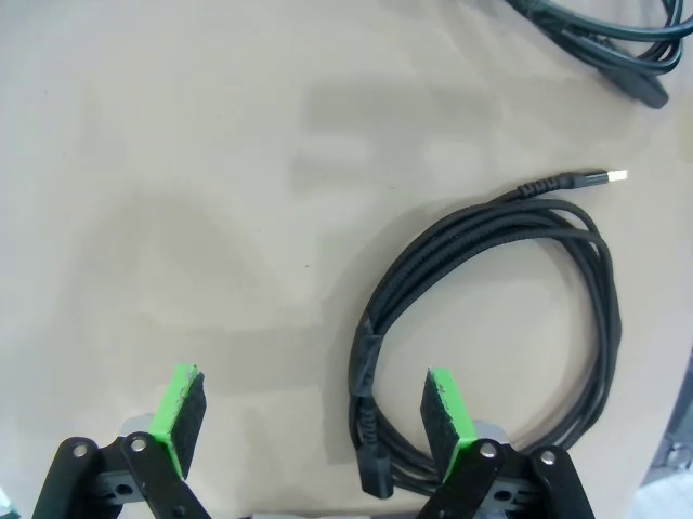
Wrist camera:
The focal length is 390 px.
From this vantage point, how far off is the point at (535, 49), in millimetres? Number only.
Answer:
140
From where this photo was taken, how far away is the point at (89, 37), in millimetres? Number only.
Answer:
184
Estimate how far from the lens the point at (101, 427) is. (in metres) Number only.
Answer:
0.259
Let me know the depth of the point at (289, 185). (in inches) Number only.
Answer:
7.1
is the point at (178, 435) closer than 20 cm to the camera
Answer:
Yep
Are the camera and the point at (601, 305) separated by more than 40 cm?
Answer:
Nope
